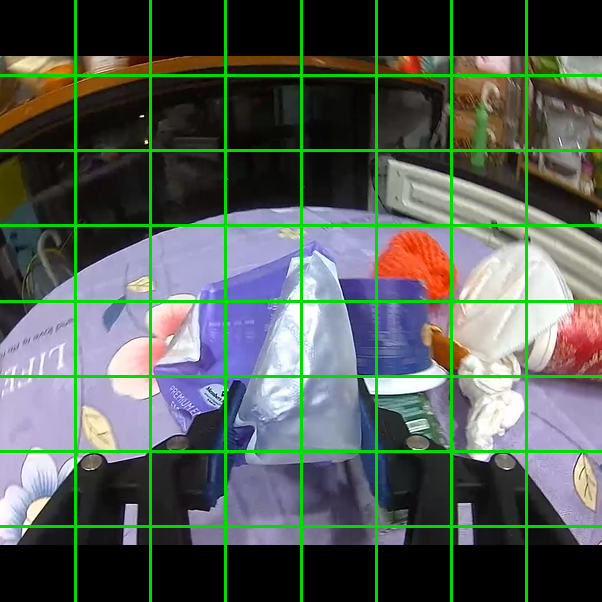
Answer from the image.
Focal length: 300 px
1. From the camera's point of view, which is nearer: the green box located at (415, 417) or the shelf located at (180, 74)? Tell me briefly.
The green box is closer.
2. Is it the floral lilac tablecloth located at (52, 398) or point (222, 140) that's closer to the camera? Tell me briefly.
The closer one is the floral lilac tablecloth located at (52, 398).
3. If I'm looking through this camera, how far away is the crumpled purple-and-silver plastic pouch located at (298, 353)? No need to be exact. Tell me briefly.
Depth: 10 cm.
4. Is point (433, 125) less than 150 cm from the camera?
Yes.
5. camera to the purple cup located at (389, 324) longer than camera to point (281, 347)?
Yes.
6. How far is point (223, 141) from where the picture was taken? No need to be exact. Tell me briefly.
It's about 145 cm away.
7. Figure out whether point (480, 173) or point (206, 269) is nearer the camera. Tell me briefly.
I'd say point (206, 269).
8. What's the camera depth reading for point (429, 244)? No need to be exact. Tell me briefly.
It's about 28 cm away.
